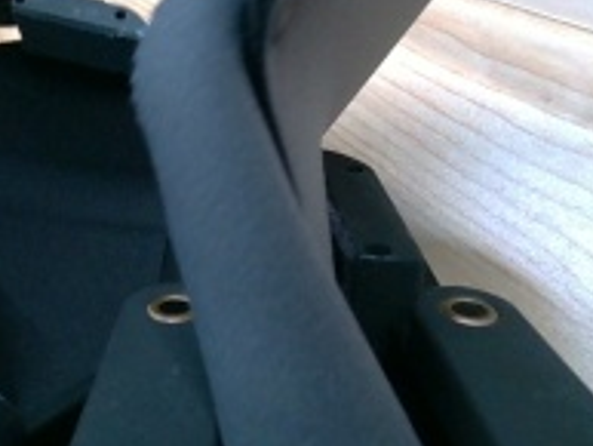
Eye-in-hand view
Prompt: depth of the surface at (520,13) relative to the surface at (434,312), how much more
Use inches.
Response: 6.8

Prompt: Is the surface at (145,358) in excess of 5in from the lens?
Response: no

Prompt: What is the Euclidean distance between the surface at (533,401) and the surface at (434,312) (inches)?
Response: 0.6

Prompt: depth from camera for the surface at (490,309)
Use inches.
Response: 3.1

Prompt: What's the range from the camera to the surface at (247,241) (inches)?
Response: 2.4

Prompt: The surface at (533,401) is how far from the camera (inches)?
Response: 2.5

